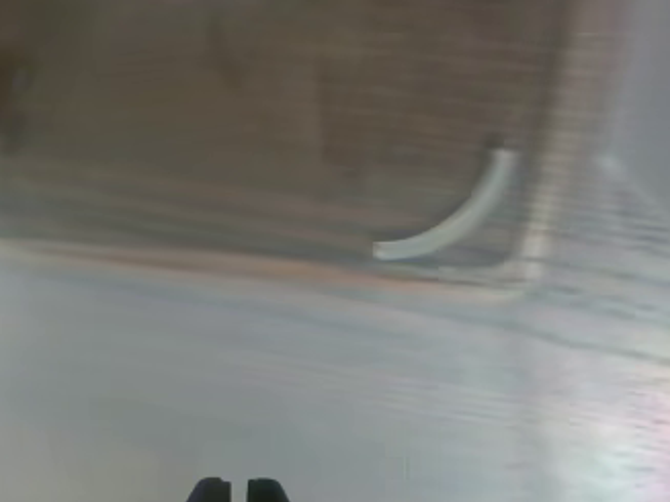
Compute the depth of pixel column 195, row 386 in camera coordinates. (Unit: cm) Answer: 19.6 cm.
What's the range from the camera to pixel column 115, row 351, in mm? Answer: Its depth is about 194 mm.
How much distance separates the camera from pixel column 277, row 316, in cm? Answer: Roughly 18.3 cm from the viewpoint.
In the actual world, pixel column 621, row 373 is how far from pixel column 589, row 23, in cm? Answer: Looks like 8.7 cm.
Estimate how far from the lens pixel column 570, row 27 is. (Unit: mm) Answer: It's roughly 147 mm from the lens.
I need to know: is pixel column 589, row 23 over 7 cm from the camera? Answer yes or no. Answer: yes
